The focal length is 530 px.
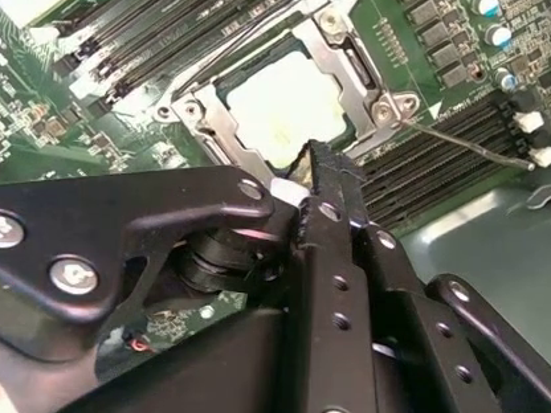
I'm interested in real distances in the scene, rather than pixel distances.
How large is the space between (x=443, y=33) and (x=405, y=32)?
15 millimetres

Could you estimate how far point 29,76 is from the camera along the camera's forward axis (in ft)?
0.737

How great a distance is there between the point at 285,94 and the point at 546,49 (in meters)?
0.115

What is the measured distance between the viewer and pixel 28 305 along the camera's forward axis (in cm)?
6.4

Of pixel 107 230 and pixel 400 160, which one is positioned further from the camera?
pixel 400 160

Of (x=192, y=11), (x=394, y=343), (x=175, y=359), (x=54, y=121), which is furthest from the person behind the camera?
(x=54, y=121)

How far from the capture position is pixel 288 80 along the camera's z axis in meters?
0.220

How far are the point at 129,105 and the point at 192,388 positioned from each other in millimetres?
186

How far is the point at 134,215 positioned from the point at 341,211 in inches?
2.28

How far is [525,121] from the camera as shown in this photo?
22.1 centimetres

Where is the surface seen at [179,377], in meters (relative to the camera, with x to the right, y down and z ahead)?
(-0.012, 0.022, 0.068)

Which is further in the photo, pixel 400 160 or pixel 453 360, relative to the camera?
pixel 400 160

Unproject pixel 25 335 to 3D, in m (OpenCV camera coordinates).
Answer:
(-0.031, 0.016, 0.066)

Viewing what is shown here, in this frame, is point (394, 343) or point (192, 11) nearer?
point (394, 343)

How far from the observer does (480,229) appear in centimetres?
24.9

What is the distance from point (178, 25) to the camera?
21.3 cm

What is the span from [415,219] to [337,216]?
0.147 metres

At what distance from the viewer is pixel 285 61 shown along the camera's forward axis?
216 mm

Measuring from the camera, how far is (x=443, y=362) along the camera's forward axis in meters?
0.083

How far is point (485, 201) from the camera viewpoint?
0.846ft

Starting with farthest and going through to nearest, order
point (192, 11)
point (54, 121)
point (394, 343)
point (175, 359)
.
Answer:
1. point (54, 121)
2. point (192, 11)
3. point (394, 343)
4. point (175, 359)

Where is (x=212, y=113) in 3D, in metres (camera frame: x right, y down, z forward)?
(-0.027, -0.040, 0.227)
